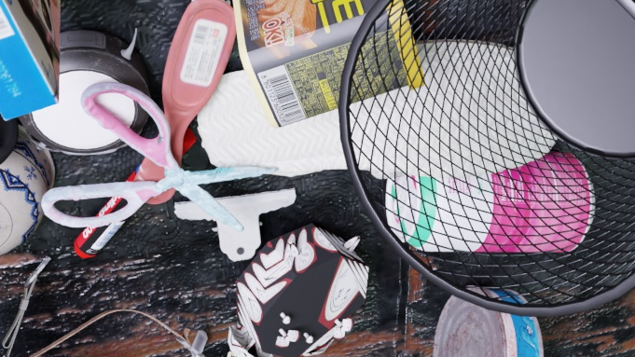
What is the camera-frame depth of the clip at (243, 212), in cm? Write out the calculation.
Opposite edges: (174, 212), (296, 198)
Physical span across the line of sight ≈ 10.5 cm
Apparent span = √((296 − 174)² + (212 − 198)²) = 123 px
Focal length ≈ 860 px
Depth = focal length × physical span ÷ apparent span = 860 × 10.5 ÷ 123 = 73.4 cm
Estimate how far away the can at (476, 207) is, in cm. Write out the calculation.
Opposite edges: (384, 202), (593, 202)
Physical span across the line of sight ≈ 17.9 cm
Apparent span = 593 − 384 = 209 px
Depth = focal length × physical span ÷ apparent span = 860 × 17.9 ÷ 209 = 73.7 cm
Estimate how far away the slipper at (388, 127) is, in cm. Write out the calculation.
Opposite edges: (198, 131), (551, 134)
Physical span across the line of sight ≈ 26.9 cm
Apparent span = √((551 − 198)² + (134 − 131)²) = 353 px
Depth = focal length × physical span ÷ apparent span = 860 × 26.9 ÷ 353 = 65.5 cm
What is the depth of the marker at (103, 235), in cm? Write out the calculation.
Opposite edges: (190, 128), (77, 256)
Physical span across the line of sight ≈ 13.5 cm
Apparent span = √((190 − 77)² + (256 − 128)²) = 171 px
Depth = focal length × physical span ÷ apparent span = 860 × 13.5 ÷ 171 = 67.9 cm
